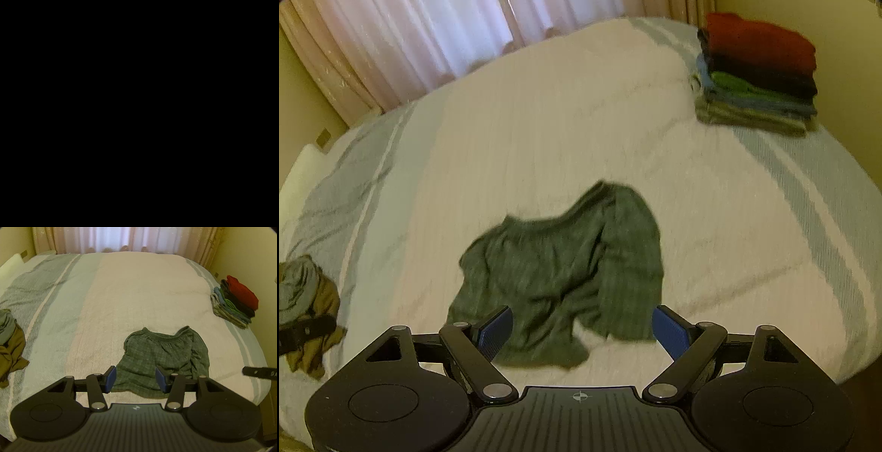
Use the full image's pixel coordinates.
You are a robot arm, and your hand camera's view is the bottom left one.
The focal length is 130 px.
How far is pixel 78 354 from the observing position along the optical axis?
1.496ft

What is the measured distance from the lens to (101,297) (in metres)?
0.641

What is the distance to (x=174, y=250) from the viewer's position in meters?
1.239

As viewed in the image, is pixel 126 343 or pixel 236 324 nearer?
pixel 126 343

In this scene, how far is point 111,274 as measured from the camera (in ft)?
2.558

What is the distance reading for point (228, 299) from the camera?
602 millimetres

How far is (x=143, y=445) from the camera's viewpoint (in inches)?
1.42

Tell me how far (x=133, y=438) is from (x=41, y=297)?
821 millimetres

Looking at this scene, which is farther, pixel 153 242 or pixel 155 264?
pixel 153 242

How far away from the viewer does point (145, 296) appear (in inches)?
26.89

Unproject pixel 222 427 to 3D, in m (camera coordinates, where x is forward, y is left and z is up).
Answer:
(0.036, -0.038, -0.040)

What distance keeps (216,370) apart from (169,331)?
0.930 ft

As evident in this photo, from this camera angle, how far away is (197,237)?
3.490 ft

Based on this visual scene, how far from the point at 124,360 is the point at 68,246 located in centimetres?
142.3

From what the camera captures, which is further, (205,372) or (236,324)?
(236,324)

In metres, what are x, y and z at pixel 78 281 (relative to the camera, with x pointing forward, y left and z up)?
(0.707, 0.364, 0.356)

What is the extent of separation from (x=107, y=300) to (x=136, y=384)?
1.452 feet
